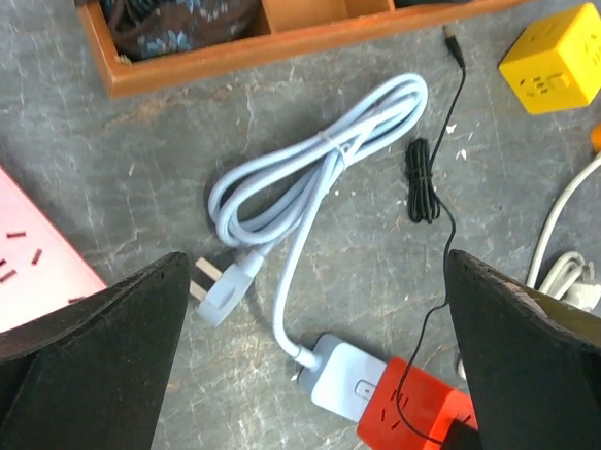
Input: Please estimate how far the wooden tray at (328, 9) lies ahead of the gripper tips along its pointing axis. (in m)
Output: About 0.22 metres, forward only.
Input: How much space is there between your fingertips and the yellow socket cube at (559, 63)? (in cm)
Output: 30 centimetres from the fingertips.
